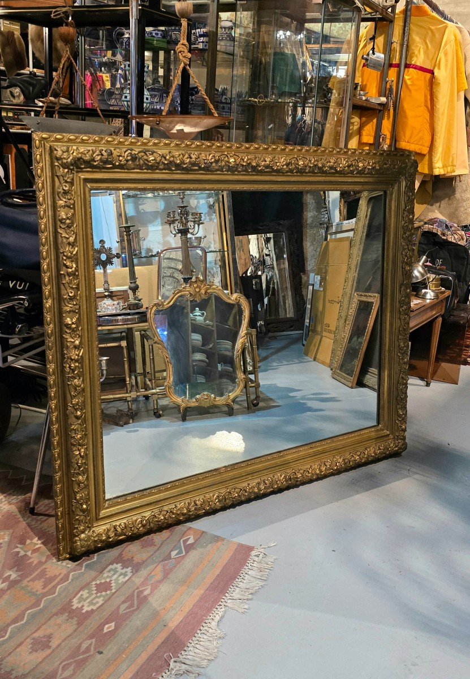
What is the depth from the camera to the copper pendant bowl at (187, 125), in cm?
212.1
